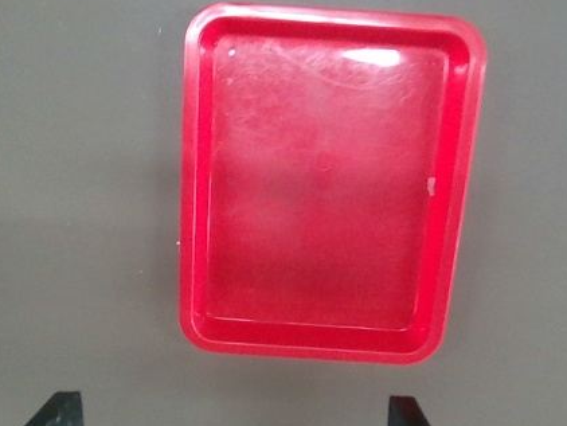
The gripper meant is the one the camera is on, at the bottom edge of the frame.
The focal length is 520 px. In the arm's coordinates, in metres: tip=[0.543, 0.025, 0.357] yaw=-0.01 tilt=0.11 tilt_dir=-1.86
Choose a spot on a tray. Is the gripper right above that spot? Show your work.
Tray: pixel (327, 188)
Going straight down, the gripper lands at: (270, 199)
Gap right in the picture ≈ 0.056 m
Gap up in the picture ≈ 0.011 m
Picture right, in the arm's axes = (cos(yaw), sin(yaw)) = (cos(-0.01), sin(-0.01)) = (1.000, -0.010)
Picture up, in the arm's axes = (-sin(yaw), cos(yaw)) = (0.010, 1.000)
Move = gap right * picture right + gap up * picture up = 0.056 * (1.000, -0.010) + 0.011 * (0.010, 1.000) = (0.056, 0.010) m
Target = tip + move = (0.543, 0.025) + (0.056, 0.010) = (0.599, 0.035) m
Distance to move = sqrt(0.056^2 + 0.010^2) = 0.057 m
Lined up (within 0.02 m)? 0.057 >= 0.02, so no
